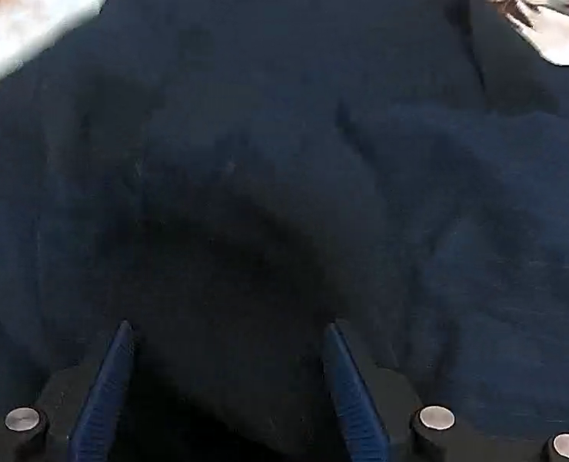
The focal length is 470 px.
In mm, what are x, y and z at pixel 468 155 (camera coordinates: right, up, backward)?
(77, 30, -183)

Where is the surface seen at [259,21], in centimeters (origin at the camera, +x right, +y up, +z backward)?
(-1.0, 10.3, -21.7)

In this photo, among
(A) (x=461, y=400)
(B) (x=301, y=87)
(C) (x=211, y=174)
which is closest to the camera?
(A) (x=461, y=400)

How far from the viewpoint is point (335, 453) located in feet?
0.415

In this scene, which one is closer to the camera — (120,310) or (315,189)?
(120,310)

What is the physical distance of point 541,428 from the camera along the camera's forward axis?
13.2 cm

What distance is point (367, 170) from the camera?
0.579ft

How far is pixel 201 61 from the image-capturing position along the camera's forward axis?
203 millimetres

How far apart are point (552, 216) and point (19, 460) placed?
7.31 inches

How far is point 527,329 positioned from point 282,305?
0.088m

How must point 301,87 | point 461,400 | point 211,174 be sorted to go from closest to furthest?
1. point 461,400
2. point 211,174
3. point 301,87

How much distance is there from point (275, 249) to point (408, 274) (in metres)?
0.047

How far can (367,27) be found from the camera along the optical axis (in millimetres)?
219

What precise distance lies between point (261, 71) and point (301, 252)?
90 mm

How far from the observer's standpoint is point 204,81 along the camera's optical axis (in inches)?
7.58

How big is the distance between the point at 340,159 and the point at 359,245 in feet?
0.115

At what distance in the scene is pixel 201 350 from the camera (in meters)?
0.136

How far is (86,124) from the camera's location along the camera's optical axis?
174mm

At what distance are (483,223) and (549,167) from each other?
4.1 cm

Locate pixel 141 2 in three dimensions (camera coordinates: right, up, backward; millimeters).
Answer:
(-75, 124, -225)

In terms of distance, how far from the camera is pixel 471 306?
0.153 meters

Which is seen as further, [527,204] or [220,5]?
[220,5]
